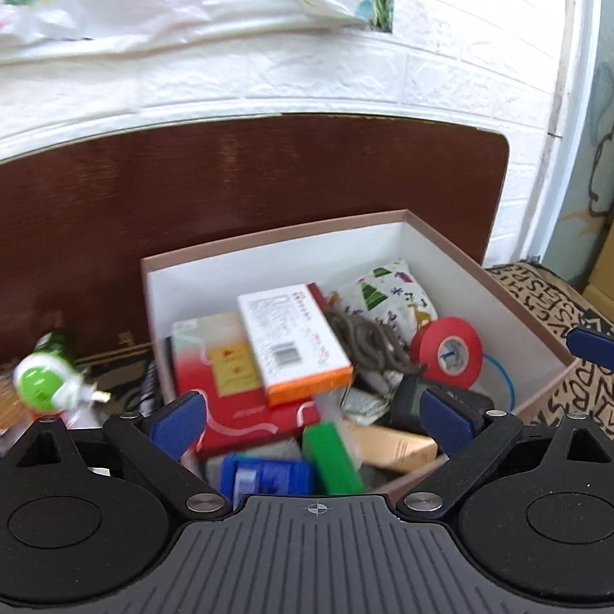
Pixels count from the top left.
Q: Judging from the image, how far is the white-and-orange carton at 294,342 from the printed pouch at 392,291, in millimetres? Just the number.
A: 130
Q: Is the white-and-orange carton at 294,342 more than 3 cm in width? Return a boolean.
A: true
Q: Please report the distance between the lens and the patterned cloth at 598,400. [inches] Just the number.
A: 14.5
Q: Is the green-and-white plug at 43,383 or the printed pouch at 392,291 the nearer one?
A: green-and-white plug
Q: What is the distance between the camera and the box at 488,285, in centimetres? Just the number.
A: 34.1
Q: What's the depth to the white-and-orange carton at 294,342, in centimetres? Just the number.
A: 30.1
